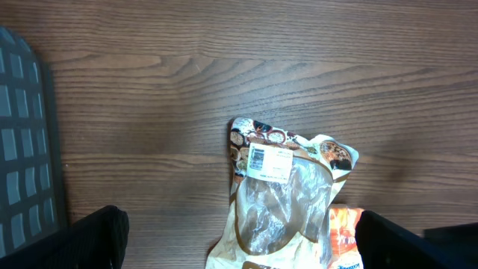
(1) Lateral offset direction of the white barcode label at <269, 161> relative to the TCP: left or right?
Solution: Right
(2) Lateral offset direction of the snack bag at <293, 169> relative to the TCP: left or right?
Solution: Right
(3) How far ahead along the tool axis is the white barcode label at <269, 161> from the TCP?
Solution: Roughly 0.160 metres
